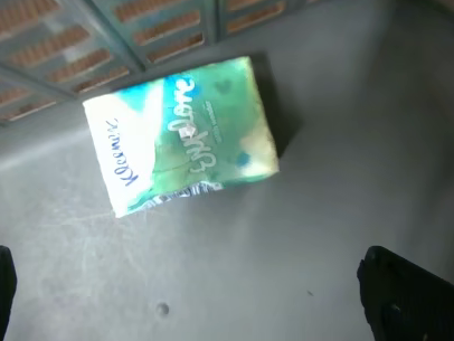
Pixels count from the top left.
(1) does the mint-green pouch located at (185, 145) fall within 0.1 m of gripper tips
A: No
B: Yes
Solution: B
